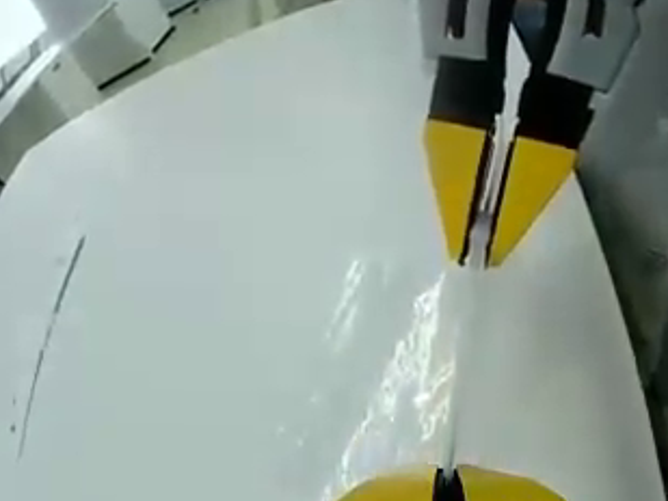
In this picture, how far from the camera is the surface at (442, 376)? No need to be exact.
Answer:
That's 10 in.
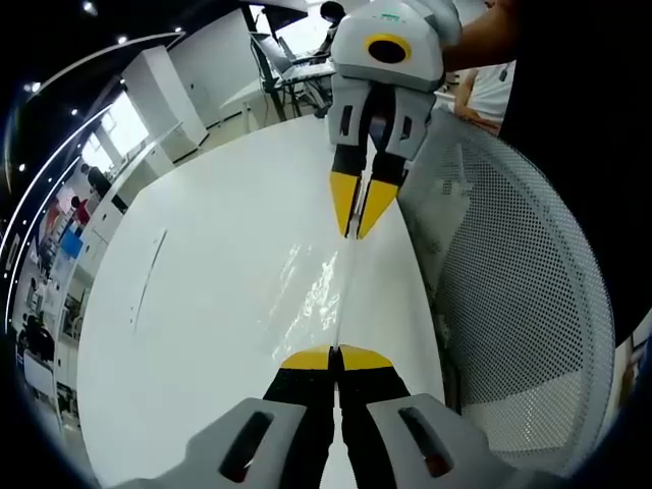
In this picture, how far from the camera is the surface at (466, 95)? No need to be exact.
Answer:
That's 25 in.
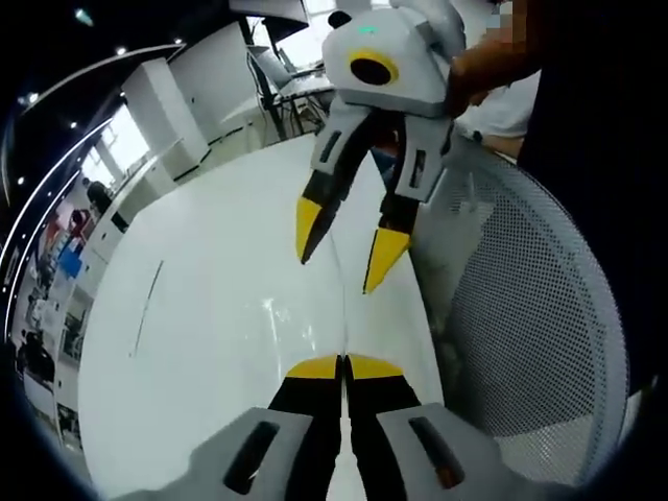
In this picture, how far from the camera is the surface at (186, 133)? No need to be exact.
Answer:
That's 107 in.
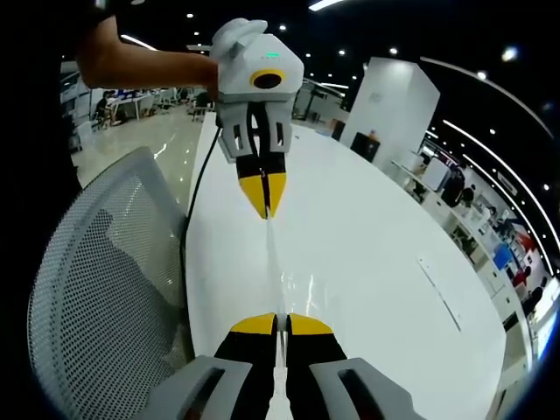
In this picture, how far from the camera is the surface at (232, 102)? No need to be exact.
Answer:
That's 6 in.
